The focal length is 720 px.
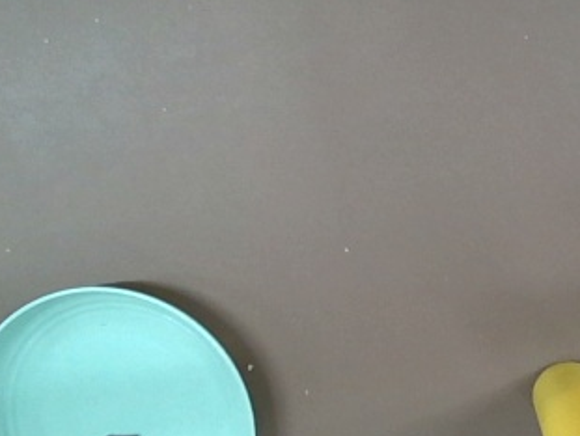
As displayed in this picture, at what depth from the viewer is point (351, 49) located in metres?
0.458

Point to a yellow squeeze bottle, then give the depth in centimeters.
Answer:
(579, 403), 39.6 centimeters

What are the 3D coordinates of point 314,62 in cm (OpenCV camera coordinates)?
(1.6, -10.0, 46.5)

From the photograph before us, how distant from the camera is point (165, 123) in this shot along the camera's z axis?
0.493 m

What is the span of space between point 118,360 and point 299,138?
0.643 ft

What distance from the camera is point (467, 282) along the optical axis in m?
0.465

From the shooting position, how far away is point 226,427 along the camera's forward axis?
0.507 meters

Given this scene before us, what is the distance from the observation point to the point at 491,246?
1.503 feet

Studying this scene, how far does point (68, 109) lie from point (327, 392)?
0.843 feet

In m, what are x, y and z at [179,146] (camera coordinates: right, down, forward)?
(-0.071, -0.048, 0.493)

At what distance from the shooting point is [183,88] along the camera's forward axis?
48.6cm

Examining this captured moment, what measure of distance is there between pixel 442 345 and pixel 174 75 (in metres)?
0.251

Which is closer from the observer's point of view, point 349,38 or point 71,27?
point 349,38

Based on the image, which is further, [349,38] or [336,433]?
[336,433]

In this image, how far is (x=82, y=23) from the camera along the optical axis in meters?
0.494

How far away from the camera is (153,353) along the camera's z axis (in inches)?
20.12

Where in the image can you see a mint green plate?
[109,425]

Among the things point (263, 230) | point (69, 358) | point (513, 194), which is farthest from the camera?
point (69, 358)

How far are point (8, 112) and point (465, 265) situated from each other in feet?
1.055
